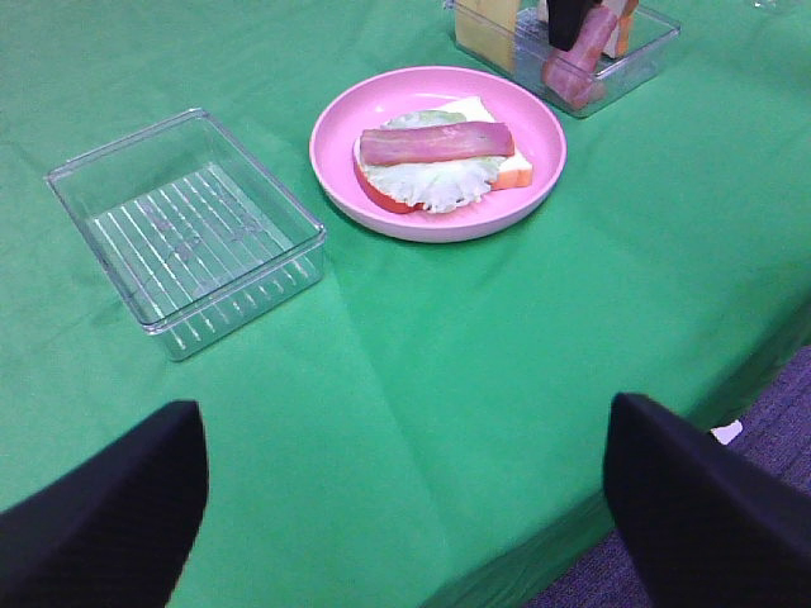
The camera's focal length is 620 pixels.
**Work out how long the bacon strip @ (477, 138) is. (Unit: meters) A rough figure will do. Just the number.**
0.13

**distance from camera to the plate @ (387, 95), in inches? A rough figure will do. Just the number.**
23

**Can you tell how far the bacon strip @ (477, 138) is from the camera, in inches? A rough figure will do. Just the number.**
20

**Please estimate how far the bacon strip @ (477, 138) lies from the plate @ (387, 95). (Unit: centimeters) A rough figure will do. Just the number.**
11

